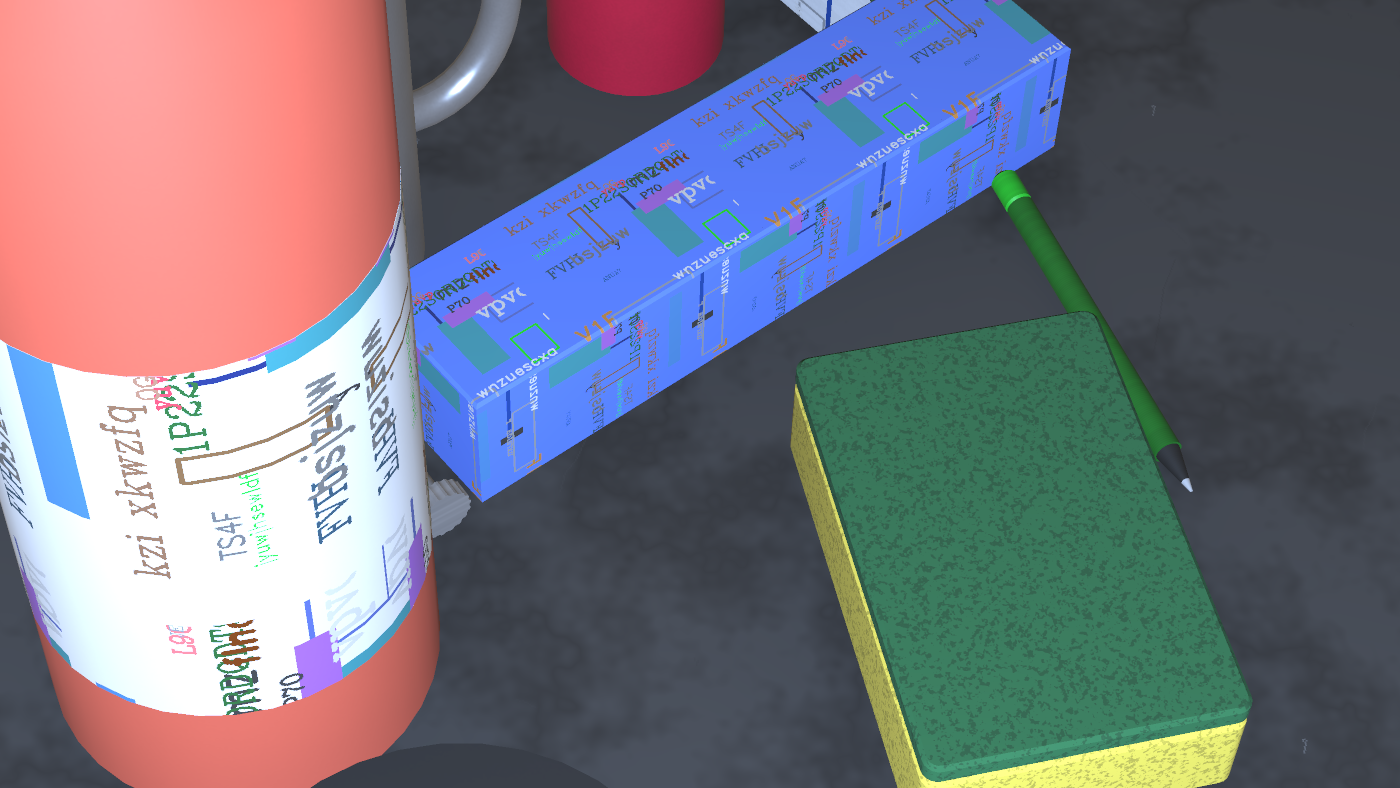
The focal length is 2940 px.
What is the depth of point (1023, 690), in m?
0.63
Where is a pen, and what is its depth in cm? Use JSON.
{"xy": [1083, 301], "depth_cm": 72.8}
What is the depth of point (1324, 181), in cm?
76.4
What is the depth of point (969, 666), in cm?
63.3
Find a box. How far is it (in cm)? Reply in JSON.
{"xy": [720, 224], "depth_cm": 70.0}
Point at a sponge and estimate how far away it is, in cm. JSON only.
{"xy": [1014, 564], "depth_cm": 64.9}
